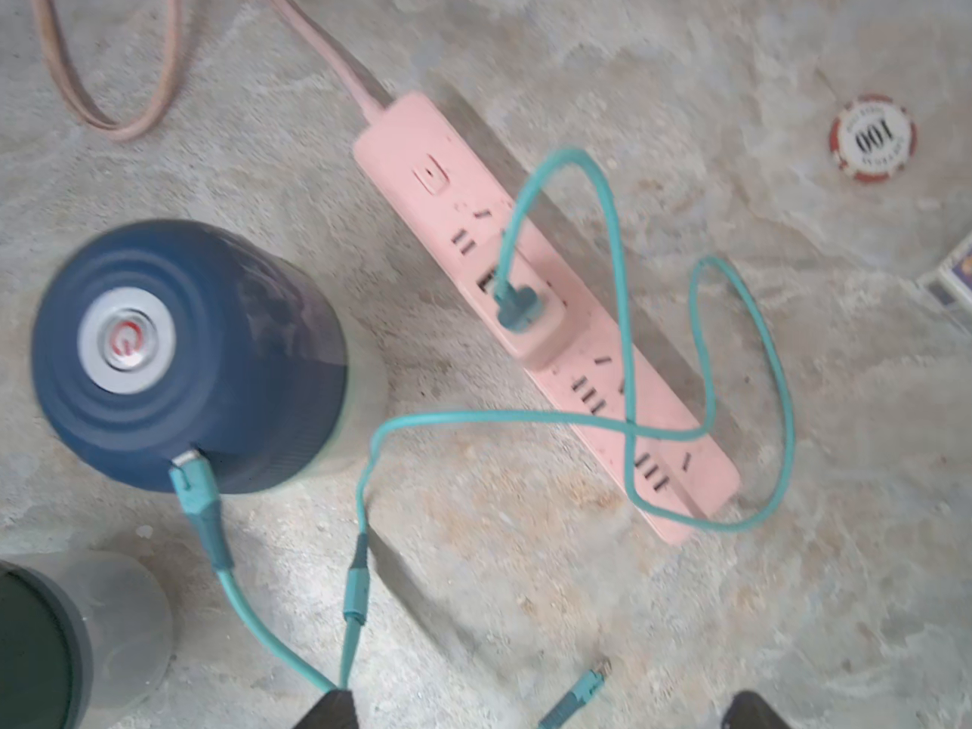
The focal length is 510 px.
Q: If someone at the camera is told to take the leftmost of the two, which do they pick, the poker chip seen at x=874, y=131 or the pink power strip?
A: the pink power strip
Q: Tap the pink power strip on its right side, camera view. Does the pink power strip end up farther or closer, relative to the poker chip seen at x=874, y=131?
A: farther
